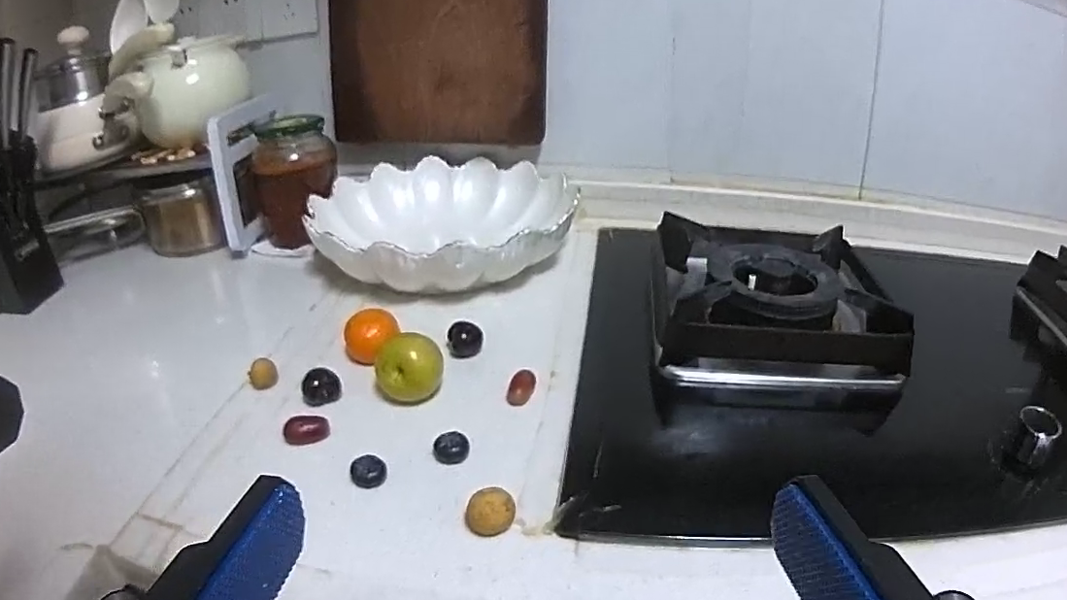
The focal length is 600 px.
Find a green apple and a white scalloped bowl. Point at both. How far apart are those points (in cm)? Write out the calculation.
Green apple: pixel (408, 370), depth ≈ 39.7 cm
White scalloped bowl: pixel (429, 229), depth ≈ 68.5 cm
Gap in the image plane ≈ 13.6 cm
Depth gap = 68.5 - 39.7 = 28.8 cm
Straight-line distance = √(gap in the image plane² + depth gap²) = √(13.6² + 28.8²) = 31.8 cm
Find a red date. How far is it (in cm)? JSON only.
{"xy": [299, 431], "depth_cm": 37.1}
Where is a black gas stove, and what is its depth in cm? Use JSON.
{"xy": [952, 396], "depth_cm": 39.4}
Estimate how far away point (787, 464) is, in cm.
34.7
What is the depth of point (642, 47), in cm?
64.9
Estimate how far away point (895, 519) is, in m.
0.295
